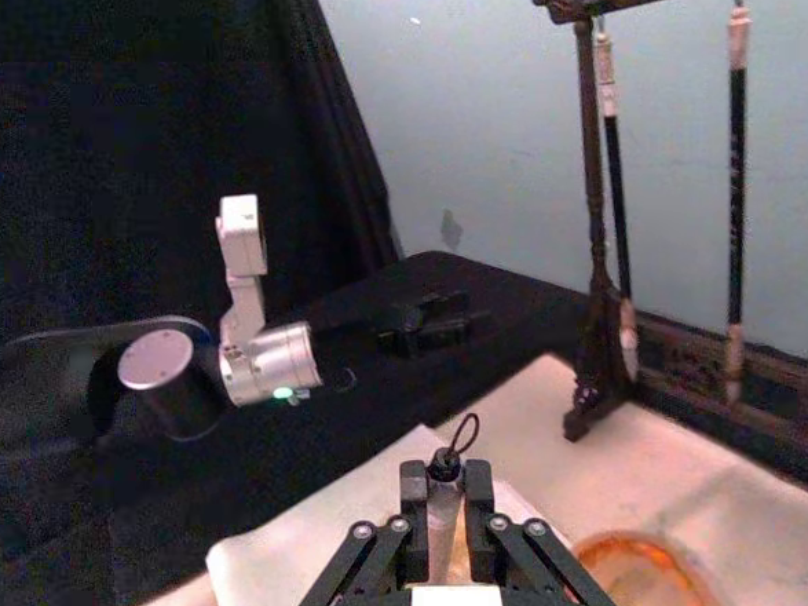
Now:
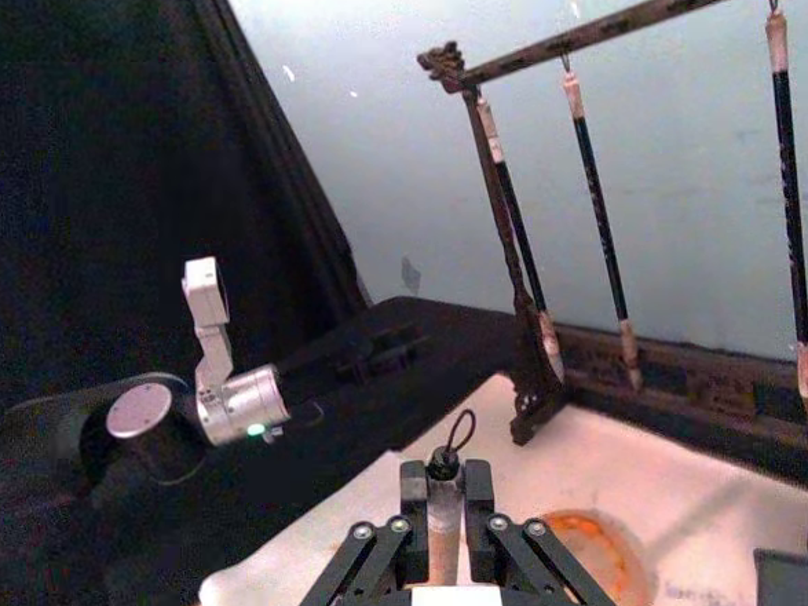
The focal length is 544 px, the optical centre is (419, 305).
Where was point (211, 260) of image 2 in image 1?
[251, 200]
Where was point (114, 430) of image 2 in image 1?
[127, 380]
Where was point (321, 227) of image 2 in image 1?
[360, 169]
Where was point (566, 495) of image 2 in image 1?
[628, 510]
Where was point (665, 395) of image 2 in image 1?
[769, 417]
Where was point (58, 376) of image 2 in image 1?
[73, 300]
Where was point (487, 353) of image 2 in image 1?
[541, 331]
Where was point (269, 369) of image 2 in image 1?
[303, 328]
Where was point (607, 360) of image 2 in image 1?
[697, 364]
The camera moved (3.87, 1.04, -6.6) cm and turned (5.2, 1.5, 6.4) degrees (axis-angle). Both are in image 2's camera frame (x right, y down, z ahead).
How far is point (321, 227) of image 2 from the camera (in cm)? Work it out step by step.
Same point in image 1: (360, 169)
Lens distortion: small
With the camera's turn undone = (360, 169) rotated by (-5.2, -1.5, -6.4) degrees = (335, 228)
Disparity in x = 335 - 321 = 14 px
Pixels from centre = 335 - 419 = -84 px
Depth = (focal length · move right - pixels from centre · move ahead) / disparity = (544 · 3.87 - (-84) · (-6.6)) / 14 = (2105.28 - 554.4) / 14 = 1550.88 / 14 = 110.8 cm
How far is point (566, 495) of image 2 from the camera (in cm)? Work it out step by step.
Same point in image 1: (628, 510)
Lens distortion: small
With the camera's turn undone = (628, 510) rotated by (-5.2, -1.5, -6.4) degrees = (644, 541)
Disparity in x = 644 - 566 = 78 px
Pixels from centre = 644 - 419 = 225 px
Depth = (focal length · move right - pixels from centre · move ahead) / disparity = (544 · 3.87 - 225 · (-6.6)) / 78 = (2105.28 - (-1485)) / 78 = 3590.28 / 78 = 46.0 cm
